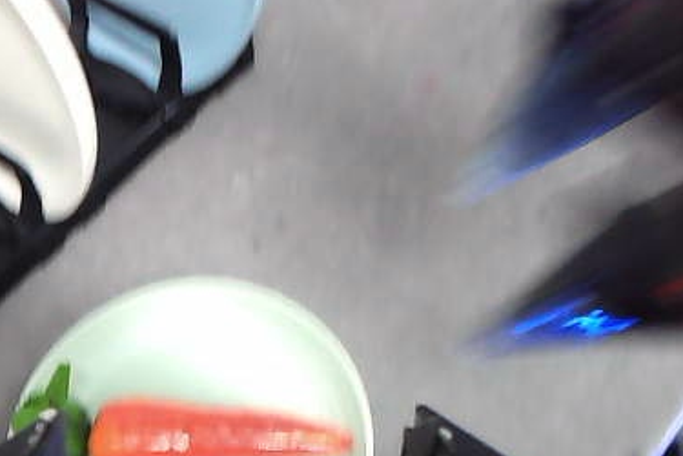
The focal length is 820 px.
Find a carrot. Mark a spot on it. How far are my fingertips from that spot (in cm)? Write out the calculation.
Where the fingertips would meet: at (237, 436), depth ≈ 13.3 cm
Carrot: at (141, 436), depth ≈ 44.6 cm
Ahead = object depth − fingertip depth = 44.6 − 13.3 = 31.3 cm
Right of the fingertips ≈ -5.2 cm
Down from the fingertips ≈ 6.3 cm
Straight-line distance = √(ahead² + right² + down²) = √(31.3² + (-5.2)² + 6.3²) = 32.3 cm
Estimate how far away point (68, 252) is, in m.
0.560
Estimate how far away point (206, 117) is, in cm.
61.1
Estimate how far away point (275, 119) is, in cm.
60.1
